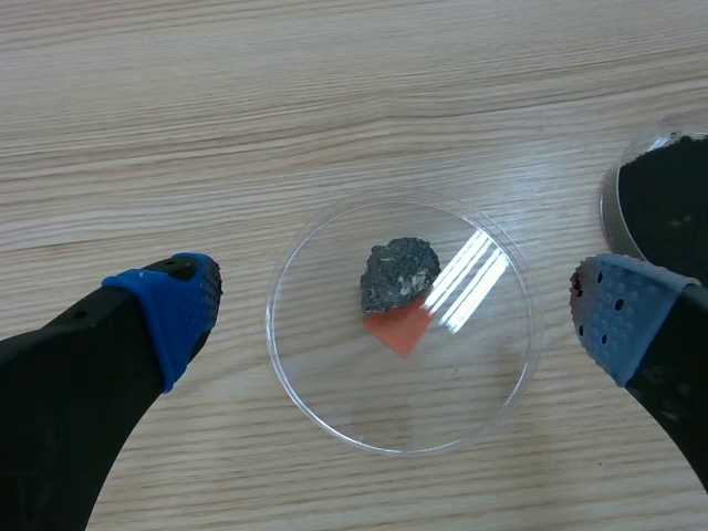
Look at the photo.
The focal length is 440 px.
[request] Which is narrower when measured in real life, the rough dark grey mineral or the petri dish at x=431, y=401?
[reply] the rough dark grey mineral
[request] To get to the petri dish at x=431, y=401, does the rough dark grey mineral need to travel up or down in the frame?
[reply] down
